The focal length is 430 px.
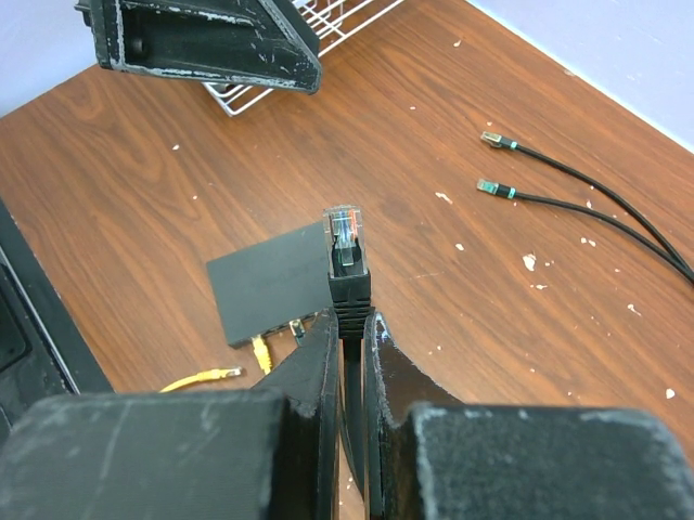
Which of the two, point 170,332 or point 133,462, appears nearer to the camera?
point 133,462

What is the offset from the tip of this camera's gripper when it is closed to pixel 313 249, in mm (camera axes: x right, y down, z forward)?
(-45, -37, 325)

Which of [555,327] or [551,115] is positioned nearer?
[555,327]

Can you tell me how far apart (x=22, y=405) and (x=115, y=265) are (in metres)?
0.173

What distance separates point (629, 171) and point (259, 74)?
508mm

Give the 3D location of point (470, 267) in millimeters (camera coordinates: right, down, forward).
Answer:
(130, 0, 484)

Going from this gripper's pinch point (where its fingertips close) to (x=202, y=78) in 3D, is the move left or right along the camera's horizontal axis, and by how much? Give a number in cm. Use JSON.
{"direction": "left", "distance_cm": 6.3}

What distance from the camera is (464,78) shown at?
1.935 ft

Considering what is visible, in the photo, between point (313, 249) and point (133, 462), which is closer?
point (133, 462)

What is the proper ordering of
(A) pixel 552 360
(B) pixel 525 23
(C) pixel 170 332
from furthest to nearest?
(B) pixel 525 23
(C) pixel 170 332
(A) pixel 552 360

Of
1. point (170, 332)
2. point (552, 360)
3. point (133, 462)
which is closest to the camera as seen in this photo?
point (133, 462)

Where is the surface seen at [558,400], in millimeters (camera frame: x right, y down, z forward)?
(204, 134, 425)

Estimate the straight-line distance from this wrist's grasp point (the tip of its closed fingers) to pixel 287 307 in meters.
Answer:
0.310

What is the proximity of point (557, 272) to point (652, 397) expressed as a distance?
0.153 m

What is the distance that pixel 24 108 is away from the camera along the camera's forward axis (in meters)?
0.612

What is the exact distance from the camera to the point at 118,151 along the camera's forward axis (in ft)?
1.882

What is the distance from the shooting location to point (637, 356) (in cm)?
43.7

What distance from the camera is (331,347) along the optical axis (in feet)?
0.351

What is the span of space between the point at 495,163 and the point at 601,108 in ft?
0.560

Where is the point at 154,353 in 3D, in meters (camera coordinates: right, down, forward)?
(-0.220, 0.095, 0.464)

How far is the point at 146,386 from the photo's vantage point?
1.481 feet

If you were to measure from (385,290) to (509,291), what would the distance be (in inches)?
5.37

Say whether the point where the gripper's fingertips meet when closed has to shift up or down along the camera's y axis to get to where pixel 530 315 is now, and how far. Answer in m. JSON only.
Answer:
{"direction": "down", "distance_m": 0.035}

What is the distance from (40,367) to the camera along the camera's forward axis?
462mm

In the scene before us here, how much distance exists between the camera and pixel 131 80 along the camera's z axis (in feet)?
2.039

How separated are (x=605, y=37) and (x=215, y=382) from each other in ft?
2.014

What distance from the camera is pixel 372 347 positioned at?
106 mm
